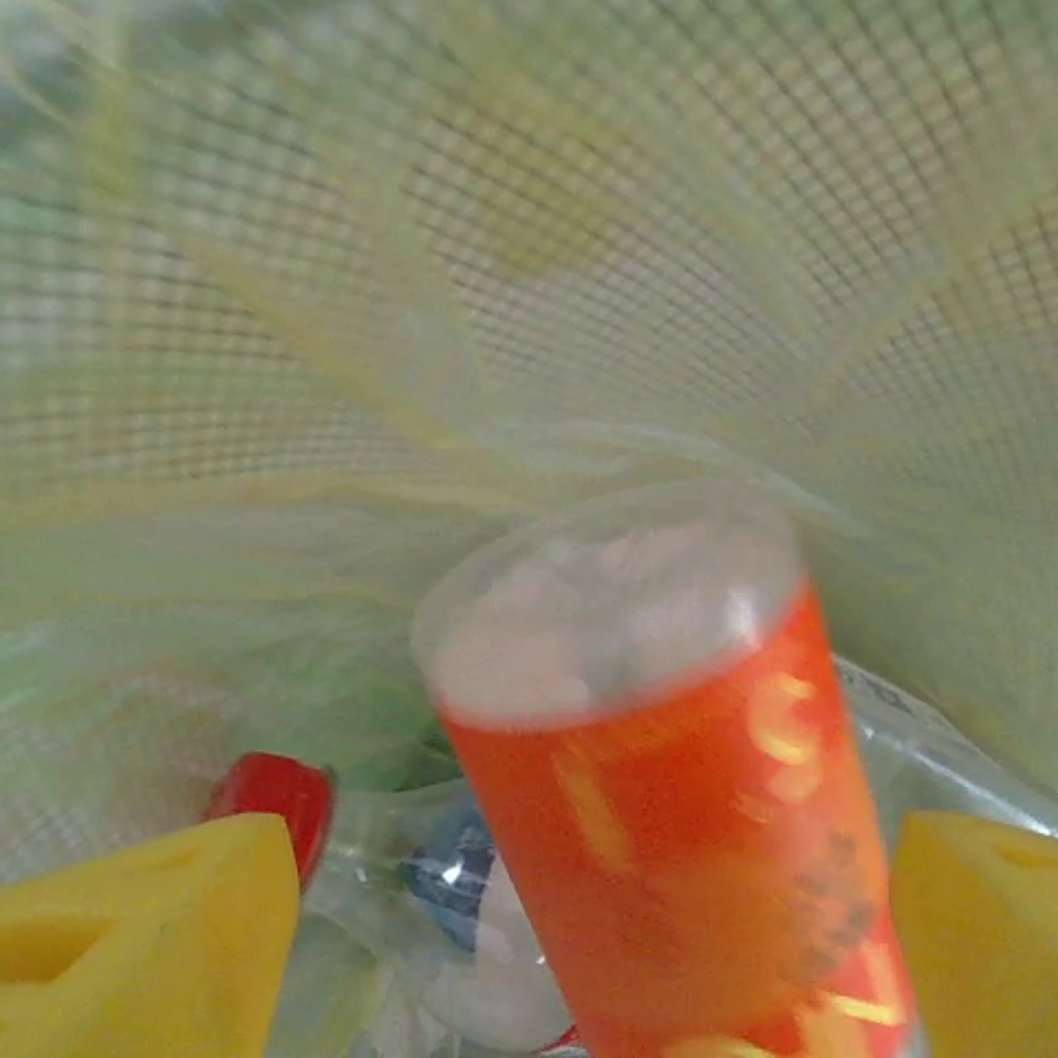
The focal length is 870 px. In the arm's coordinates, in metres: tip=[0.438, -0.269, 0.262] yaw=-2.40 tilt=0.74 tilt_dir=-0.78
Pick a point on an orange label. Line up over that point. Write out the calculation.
Orange label: at (657, 810)
Where the gripper would land: (599, 845)
Gap right in the image ≈ 0.008 m
Gap up in the image ≈ 0.005 m
Image right, in the arm's axes = (cos(yaw), sin(yaw)) = (cos(-2.40), sin(-2.40)) = (-0.737, -0.675)
Image up, in the arm's axes = (-sin(yaw), cos(yaw)) = (0.675, -0.737)
Move = gap right × image right + gap up × image up = 0.008 × (-0.737, -0.675) + 0.005 × (0.675, -0.737) = (-0.003, -0.009) m
Goal = tip + move = (0.438, -0.269) + (-0.003, -0.009) = (0.435, -0.278) m
Distance to move = √((-0.003)² + (-0.009)²) = 0.009 m
Lined up to begin with (within 0.02 m)? 0.009 < 0.02, so yes
